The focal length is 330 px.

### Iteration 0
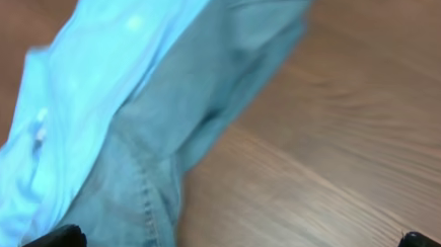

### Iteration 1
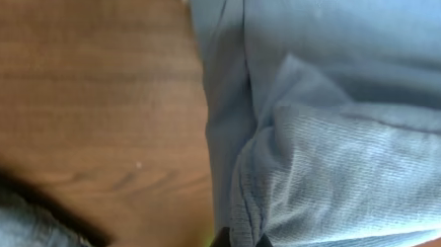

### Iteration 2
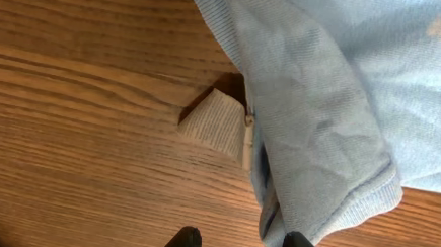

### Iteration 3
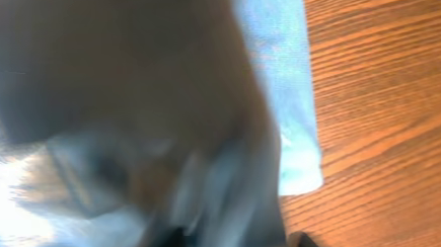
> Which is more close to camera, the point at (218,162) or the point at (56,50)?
The point at (56,50).
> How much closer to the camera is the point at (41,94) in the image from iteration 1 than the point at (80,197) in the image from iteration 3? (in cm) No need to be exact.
4 cm.
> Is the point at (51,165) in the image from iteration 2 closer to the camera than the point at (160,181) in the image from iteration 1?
Yep.
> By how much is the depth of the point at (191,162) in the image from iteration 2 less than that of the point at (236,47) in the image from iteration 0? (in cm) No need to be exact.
23 cm.
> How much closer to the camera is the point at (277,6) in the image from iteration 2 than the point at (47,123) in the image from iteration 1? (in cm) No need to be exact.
8 cm.
